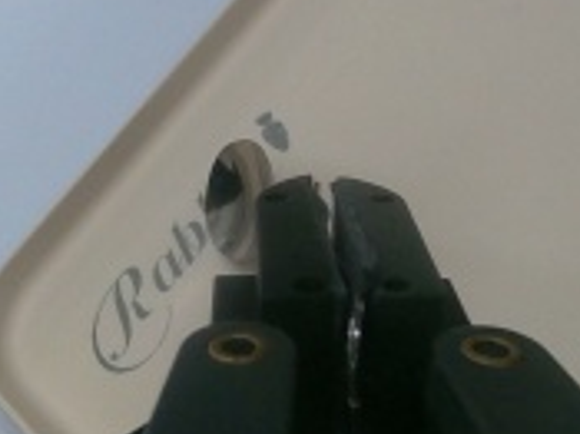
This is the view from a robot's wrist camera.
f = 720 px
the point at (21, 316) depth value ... 24.7 cm
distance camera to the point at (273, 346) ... 7.9 cm
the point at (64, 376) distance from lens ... 22.8 cm
